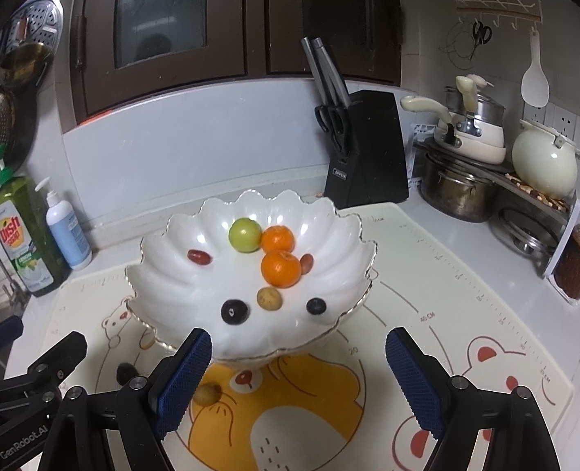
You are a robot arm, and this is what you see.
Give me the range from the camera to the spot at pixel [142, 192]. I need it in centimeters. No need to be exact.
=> I'd estimate 42 centimeters.
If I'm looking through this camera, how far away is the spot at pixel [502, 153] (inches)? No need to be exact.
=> 15 inches or so.
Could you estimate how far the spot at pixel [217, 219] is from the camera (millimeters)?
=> It's roughly 377 millimeters from the lens.
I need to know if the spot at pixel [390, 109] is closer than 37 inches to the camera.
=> yes
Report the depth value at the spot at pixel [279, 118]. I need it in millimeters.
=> It's 448 millimeters away.
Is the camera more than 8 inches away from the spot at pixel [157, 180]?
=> yes
